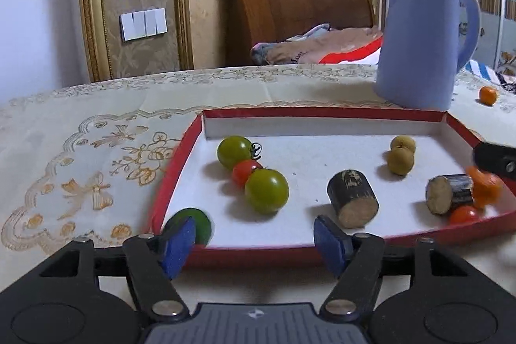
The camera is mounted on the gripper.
**Question:** If you subtract the horizontal image position of the blue kettle from that of the green tomato at (x=267, y=186), measured from the left edge, is the result positive?
**Answer:** No

**Question:** Suppose the frame gets spun around a half turn. Would the blue kettle then be to the left or right of the green tomato at (x=267, y=186)?
**Answer:** Left

**Question:** Suppose the red cherry tomato at (x=241, y=171) leans over sideways onto the small orange at (x=488, y=95). Which side of the red cherry tomato at (x=241, y=171) should be propped, left or right, camera's view?
**Answer:** Right

**Question:** Is pulling the small orange at (x=488, y=95) to the left in the photo a way to move it away from the red cherry tomato at (x=241, y=171)?
**Answer:** No

**Question:** Compared with the green tomato at (x=267, y=186), does the small orange at (x=488, y=95) have more room between it and the photo's top edge?
**Answer:** No

**Question:** Under the rule 'ignore the green tomato at (x=267, y=186) unless it is the farther of it and the blue kettle from the lens', is the green tomato at (x=267, y=186) ignored?
**Answer:** Yes

